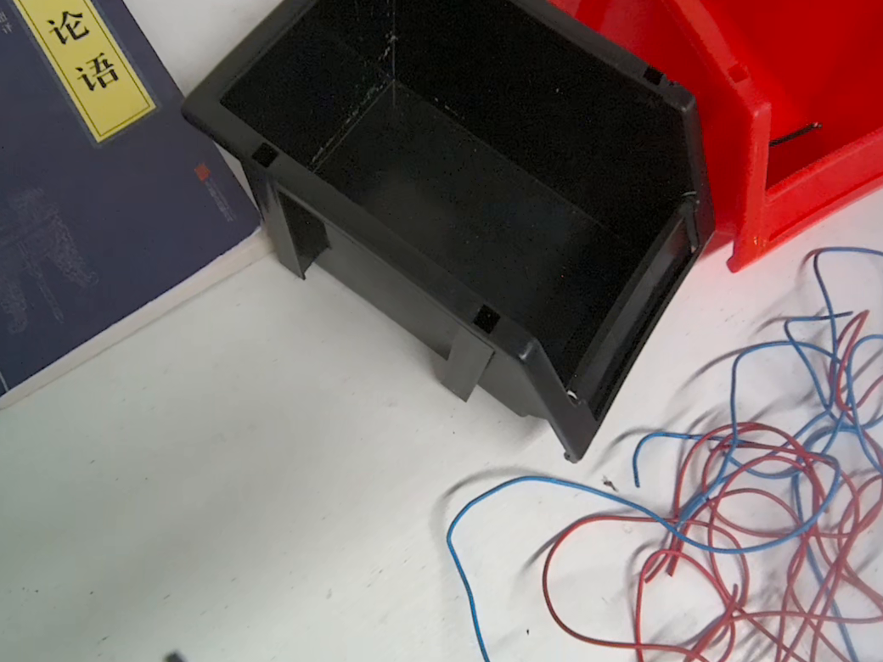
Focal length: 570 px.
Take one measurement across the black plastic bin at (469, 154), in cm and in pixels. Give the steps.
True size ≈ 18.5 cm
Edge pixels: (253, 32), (666, 304)
Size in pixels = √((666 - 253)² + (304 - 32)²) = 495 px
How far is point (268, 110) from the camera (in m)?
0.218
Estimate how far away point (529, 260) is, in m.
0.269
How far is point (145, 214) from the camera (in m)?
0.249
